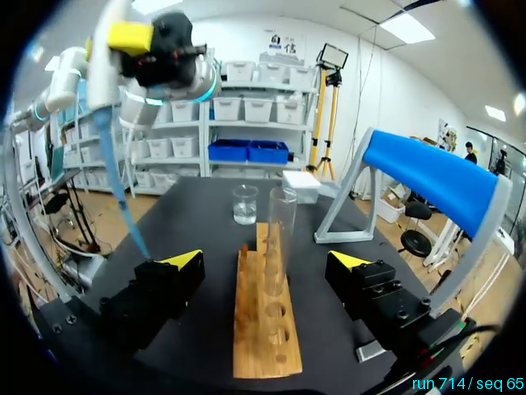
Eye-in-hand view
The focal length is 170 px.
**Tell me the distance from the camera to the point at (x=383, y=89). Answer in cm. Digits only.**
195

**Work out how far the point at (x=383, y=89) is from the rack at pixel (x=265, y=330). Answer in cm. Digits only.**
318

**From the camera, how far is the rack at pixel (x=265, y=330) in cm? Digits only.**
13

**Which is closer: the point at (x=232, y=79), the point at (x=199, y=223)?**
point at (x=199, y=223)

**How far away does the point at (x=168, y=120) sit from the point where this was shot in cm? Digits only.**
167

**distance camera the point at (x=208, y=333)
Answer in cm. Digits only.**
17

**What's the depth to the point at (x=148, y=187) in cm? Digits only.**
195

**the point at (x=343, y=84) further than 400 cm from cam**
nope

